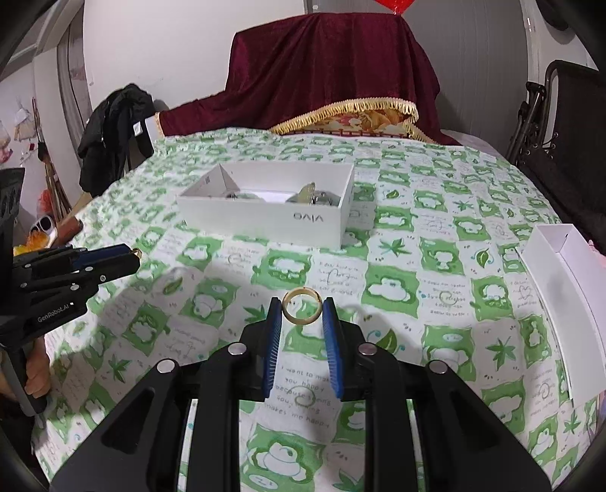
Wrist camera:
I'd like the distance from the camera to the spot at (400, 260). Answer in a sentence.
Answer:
The distance between the camera and the spot at (400, 260) comes out to 19 cm.
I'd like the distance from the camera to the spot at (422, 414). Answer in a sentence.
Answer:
The distance between the camera and the spot at (422, 414) comes out to 5 cm.
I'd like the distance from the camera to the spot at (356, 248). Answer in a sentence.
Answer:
The distance between the camera and the spot at (356, 248) comes out to 21 cm.
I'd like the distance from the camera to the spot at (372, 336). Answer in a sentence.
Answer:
The distance between the camera and the spot at (372, 336) comes out to 14 cm.
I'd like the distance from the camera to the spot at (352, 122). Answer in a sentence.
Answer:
The distance between the camera and the spot at (352, 122) comes out to 46 cm.
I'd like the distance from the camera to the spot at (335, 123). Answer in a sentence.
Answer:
The distance between the camera and the spot at (335, 123) comes out to 48 cm.
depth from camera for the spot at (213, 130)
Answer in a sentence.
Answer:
From where the picture was taken, the spot at (213, 130) is about 52 cm away.
